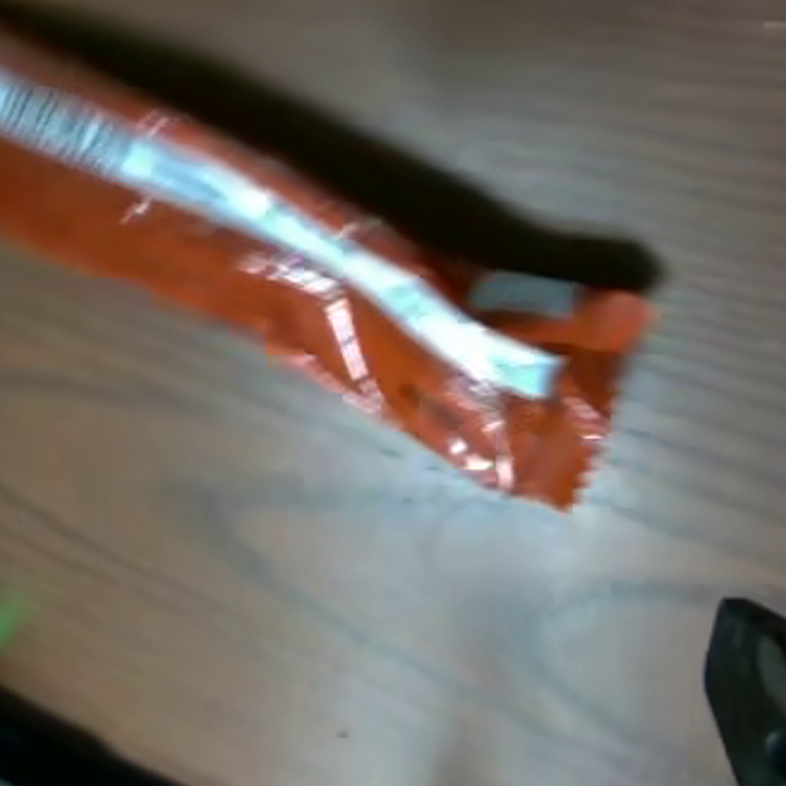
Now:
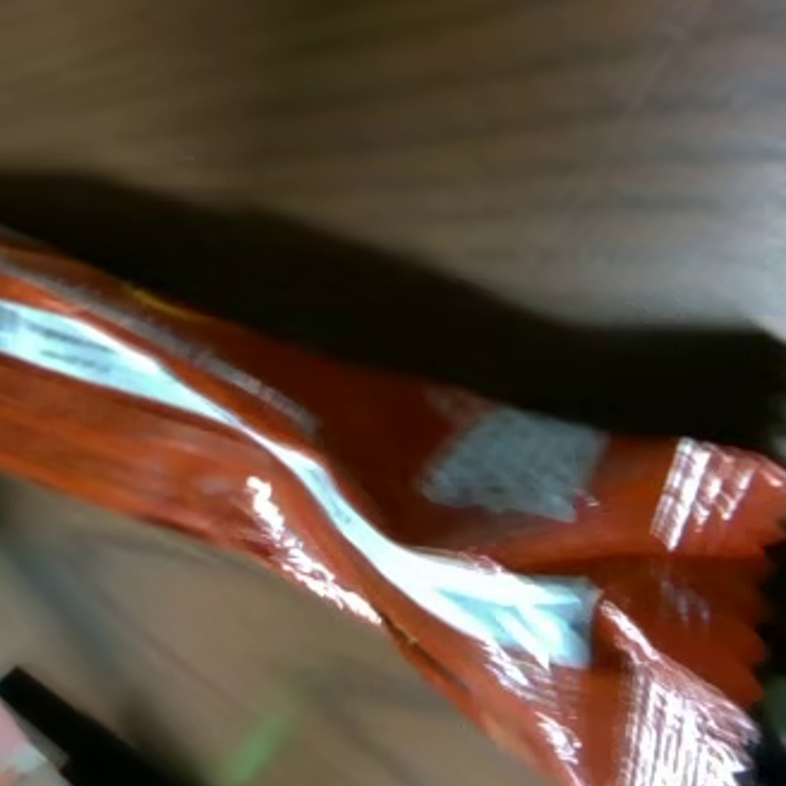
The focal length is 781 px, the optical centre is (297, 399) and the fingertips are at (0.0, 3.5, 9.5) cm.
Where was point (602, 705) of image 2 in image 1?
[546, 427]
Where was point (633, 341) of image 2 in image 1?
[568, 243]
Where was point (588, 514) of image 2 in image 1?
[570, 323]
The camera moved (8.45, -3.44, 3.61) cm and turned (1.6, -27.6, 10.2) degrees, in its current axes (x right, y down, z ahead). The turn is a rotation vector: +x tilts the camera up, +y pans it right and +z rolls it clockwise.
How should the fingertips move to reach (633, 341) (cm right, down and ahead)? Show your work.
In image 1: (568, 243)
Lens distortion: small
Corrected for the turn = (568, 243) rotated by (-1.6, 27.6, -10.2) degrees = (1069, 111)
Disparity in x = 1069 - 633 = 436 px
Pixels from centre = 1069 - 297 = 772 px
Depth = (focal length * move right - pixels from centre * move ahead) / disparity = (781 * 8.45 - 772 * 3.61) / 436 = (6599.45 - 2786.92) / 436 = 3812.53 / 436 = 8.7 cm
Right of the camera = (x - centre x) * depth / focal length = (633 - 297) * 8.7 / 781 = 3.7 cm
Down from the camera = (y - centre y) * depth / focal length = (341 - 399) * 8.7 / 781 = -0.6 cm
From the fingertips = (right, down, depth) - fingertips = (3.7, -0.6, 8.7) - (0.0, 3.5, 9.5) = (3.7, -4.1, -0.8) cm
Between the fingers? no
